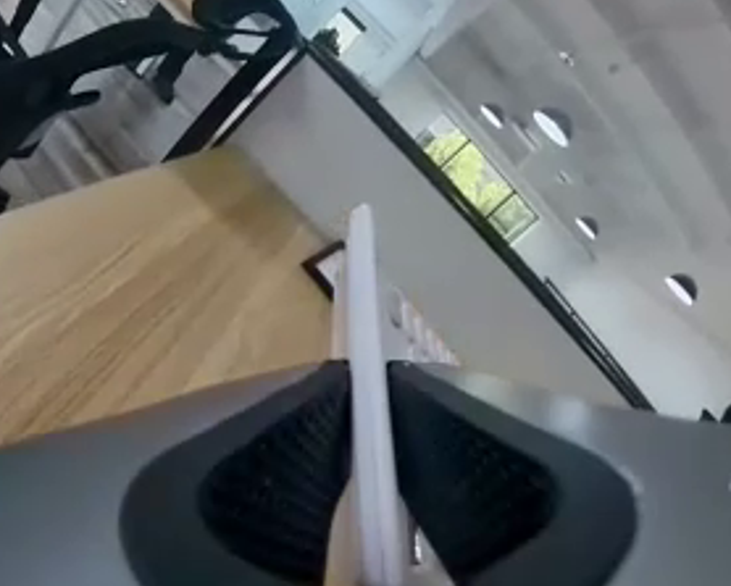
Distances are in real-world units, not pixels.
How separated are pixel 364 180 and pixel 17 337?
0.64m

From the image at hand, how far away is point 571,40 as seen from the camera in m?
4.21

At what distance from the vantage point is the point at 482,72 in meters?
5.87

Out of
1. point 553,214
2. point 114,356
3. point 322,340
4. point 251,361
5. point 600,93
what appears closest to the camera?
point 114,356

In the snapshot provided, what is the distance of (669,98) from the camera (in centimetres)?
363.4

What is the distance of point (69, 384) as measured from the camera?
0.856 ft

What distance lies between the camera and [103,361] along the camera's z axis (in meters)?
0.29

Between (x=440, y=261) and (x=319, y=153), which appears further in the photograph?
(x=440, y=261)

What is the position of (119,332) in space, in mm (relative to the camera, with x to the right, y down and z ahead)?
(-210, 43, 322)

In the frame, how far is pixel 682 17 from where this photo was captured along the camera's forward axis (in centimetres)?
259.0

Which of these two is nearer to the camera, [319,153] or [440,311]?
[319,153]

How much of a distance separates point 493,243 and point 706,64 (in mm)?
4348

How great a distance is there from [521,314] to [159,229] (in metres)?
0.75

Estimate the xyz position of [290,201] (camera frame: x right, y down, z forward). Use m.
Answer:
(-0.156, -0.185, 0.793)

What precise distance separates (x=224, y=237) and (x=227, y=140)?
34.3 cm

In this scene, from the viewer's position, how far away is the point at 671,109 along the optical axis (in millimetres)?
3708

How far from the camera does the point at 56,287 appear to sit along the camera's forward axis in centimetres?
28.8

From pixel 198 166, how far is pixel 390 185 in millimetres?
373

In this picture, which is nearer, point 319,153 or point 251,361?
point 251,361

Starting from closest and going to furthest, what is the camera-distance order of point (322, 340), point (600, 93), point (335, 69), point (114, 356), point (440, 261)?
point (114, 356), point (322, 340), point (335, 69), point (440, 261), point (600, 93)

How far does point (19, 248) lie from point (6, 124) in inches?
22.13

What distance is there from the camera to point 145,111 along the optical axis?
2147 mm

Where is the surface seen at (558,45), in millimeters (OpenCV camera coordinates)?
(2832, -3384, 4533)
